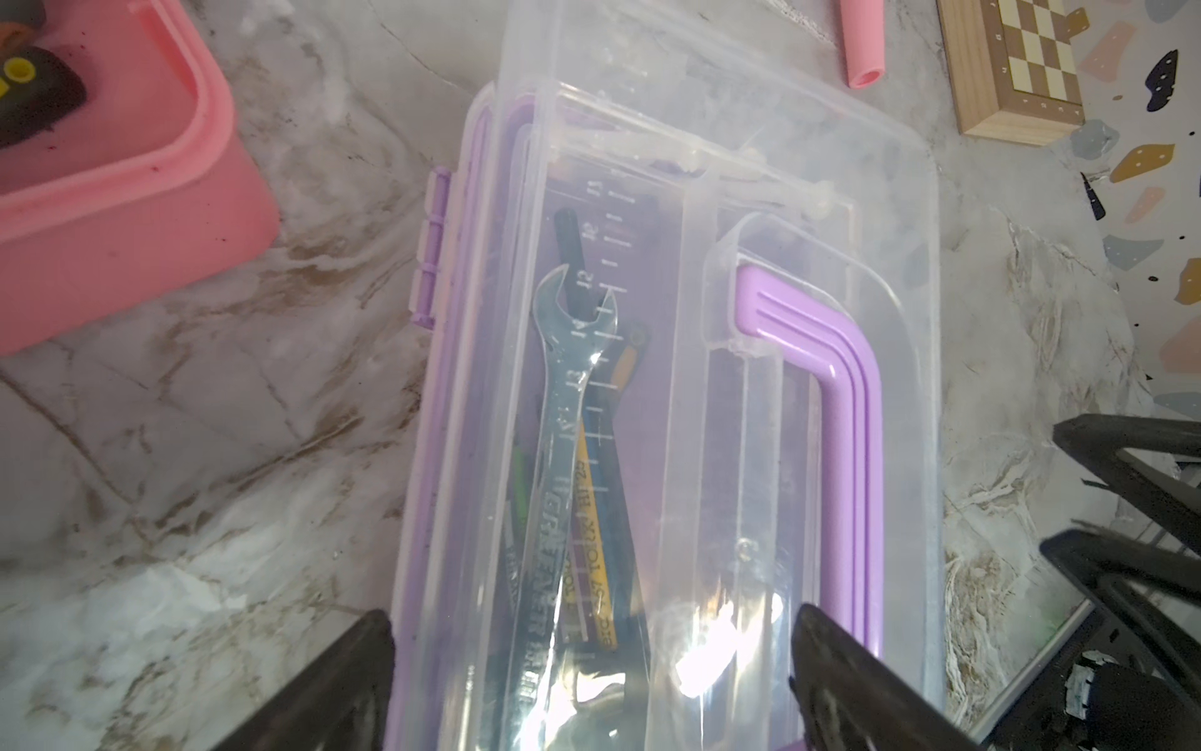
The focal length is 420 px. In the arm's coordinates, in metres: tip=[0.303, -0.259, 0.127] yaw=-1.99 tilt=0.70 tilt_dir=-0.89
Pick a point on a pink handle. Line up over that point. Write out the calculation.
Pink handle: pixel (819, 337)
Spot straight below the gripper: (508, 539)
Gap right in the image ≈ 0.059 m
Gap up in the image ≈ 0.066 m
Image right, in the arm's axes = (cos(yaw), sin(yaw)) = (cos(-1.99), sin(-1.99)) = (-0.407, -0.913)
Image up, in the arm's axes = (-sin(yaw), cos(yaw)) = (0.913, -0.407)
Move = gap right * image right + gap up * image up = 0.059 * (-0.407, -0.913) + 0.066 * (0.913, -0.407) = (0.036, -0.081) m
Goal = tip + move = (0.303, -0.259) + (0.036, -0.081) = (0.339, -0.340) m
Distance to move = sqrt(0.036^2 + (-0.081)^2) = 0.089 m
Lined up before the move (within 0.02 m)? 0.089 >= 0.02, so no
